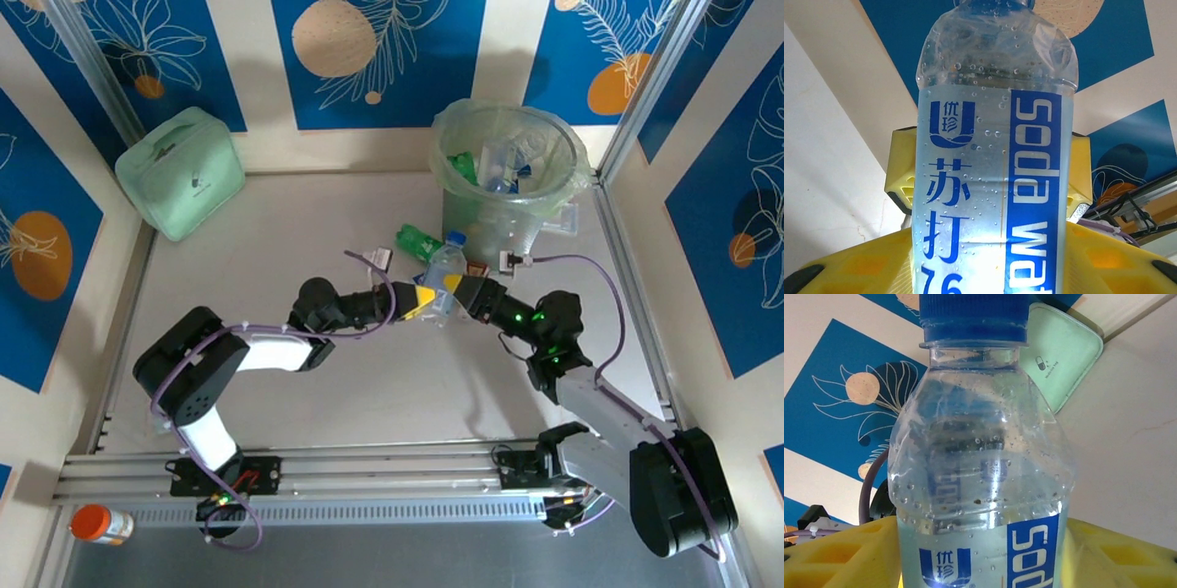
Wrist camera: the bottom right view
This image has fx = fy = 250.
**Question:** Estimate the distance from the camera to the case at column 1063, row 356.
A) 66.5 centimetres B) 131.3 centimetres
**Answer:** A

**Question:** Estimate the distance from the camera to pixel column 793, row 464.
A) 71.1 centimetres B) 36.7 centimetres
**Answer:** A

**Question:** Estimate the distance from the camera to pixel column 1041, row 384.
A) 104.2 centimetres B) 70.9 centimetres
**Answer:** B

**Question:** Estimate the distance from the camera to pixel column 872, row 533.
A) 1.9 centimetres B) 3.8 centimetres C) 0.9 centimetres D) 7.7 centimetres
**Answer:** D

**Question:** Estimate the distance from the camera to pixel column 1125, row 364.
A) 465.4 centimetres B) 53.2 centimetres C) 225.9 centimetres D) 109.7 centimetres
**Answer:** B

